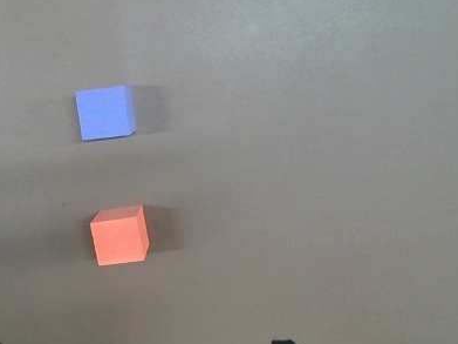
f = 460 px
Would shoving the orange block near (120, 229) leftward bring it closer to the middle of the picture? Format: JSON
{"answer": "no"}

If the orange block near (120, 229) had to be moved to sit on the centre marker, should it go left or right? Format: JSON
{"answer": "right"}

